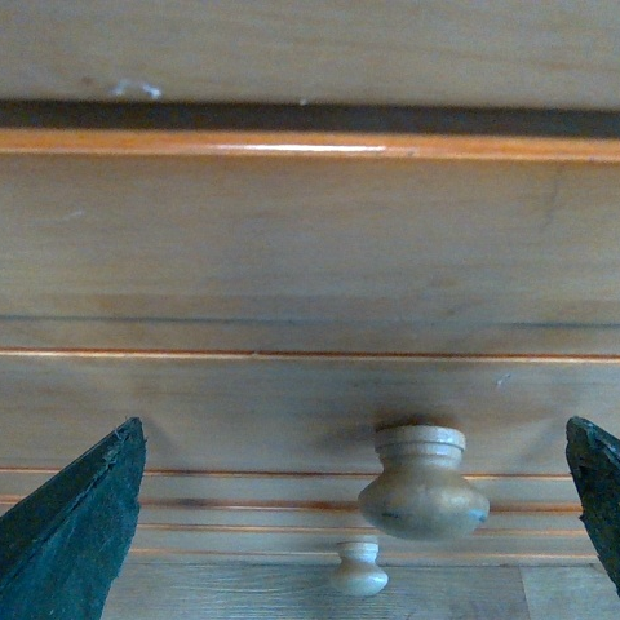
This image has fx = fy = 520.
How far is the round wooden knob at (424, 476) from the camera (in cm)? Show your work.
Physical size ≈ 2.2 cm
Edge pixels: (424, 426), (424, 539)
Apparent size = 539 - 426 = 113 px
Depth = focal length × physical size / apparent size = 520 × 2.2 / 113 = 10.1 cm
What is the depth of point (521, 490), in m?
0.143
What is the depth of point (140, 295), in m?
0.067
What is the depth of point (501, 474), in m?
0.131
